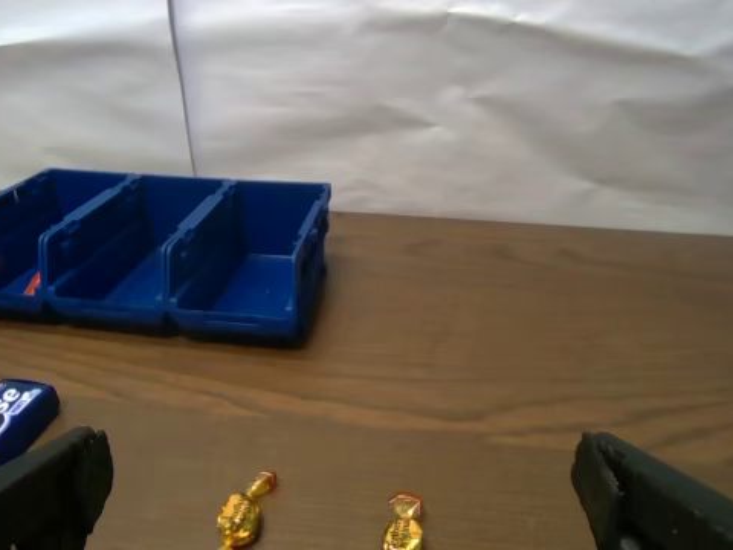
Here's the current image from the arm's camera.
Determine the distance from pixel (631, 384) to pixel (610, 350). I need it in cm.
Approx. 3.8 cm
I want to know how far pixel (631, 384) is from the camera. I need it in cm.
Approx. 37.0 cm
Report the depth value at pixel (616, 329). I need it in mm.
Approx. 427 mm
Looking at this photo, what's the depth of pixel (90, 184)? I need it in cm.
Approx. 49.8 cm
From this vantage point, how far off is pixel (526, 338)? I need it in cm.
Approx. 41.2 cm
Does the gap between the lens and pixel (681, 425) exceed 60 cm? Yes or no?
No
